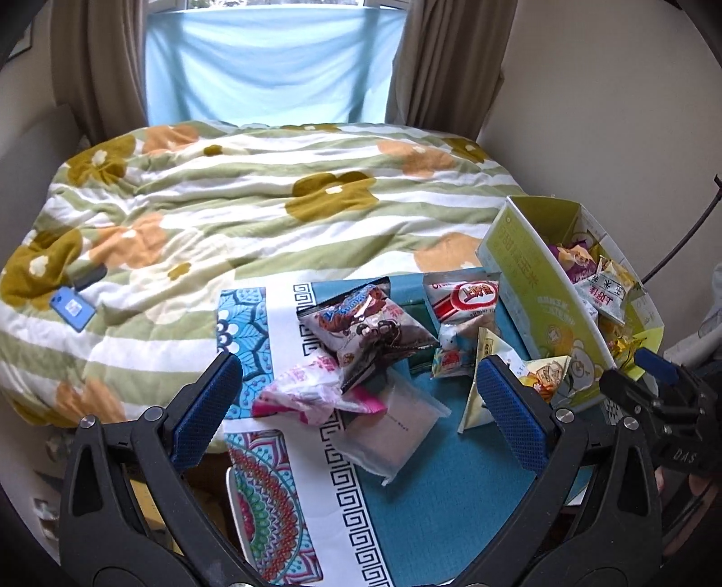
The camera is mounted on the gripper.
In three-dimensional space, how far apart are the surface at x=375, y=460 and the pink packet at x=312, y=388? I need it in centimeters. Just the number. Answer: 9.8
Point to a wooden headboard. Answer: not in this picture
